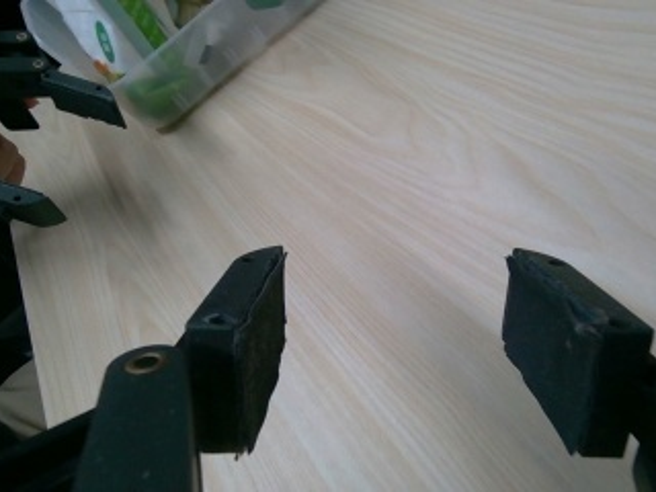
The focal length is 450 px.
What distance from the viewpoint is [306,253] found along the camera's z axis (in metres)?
0.220

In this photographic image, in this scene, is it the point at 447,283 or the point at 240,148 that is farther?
the point at 240,148

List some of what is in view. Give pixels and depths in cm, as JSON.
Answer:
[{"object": "bags", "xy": [173, 50], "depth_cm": 30.4}]

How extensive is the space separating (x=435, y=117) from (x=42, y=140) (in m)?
0.400

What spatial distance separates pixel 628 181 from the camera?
0.165 meters

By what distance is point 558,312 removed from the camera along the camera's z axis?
77 millimetres

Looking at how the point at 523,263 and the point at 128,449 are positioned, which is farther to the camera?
the point at 523,263

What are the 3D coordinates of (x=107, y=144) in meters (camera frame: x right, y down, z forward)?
(-0.183, -0.085, 0.380)

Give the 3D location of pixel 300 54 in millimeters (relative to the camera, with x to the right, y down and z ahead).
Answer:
(-20, -138, 322)

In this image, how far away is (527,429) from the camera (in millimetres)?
139

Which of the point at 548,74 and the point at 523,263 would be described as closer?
the point at 523,263

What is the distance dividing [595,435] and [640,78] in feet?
0.592

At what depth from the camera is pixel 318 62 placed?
30.5cm

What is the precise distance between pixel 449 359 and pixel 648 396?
0.320ft

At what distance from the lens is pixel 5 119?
10.88 inches

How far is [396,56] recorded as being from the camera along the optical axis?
27.0cm

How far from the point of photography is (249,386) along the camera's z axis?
7.3 centimetres

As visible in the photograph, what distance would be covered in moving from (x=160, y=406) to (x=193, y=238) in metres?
0.216
